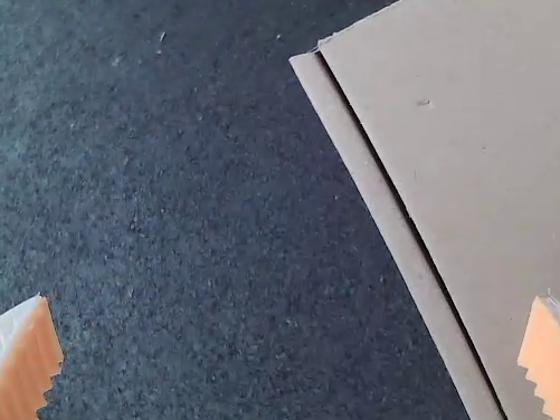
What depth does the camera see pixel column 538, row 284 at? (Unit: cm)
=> 11.5 centimetres
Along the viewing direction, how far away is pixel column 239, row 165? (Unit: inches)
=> 9.4 inches
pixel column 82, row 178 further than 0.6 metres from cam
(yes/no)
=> no
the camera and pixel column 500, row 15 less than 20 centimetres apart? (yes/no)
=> yes
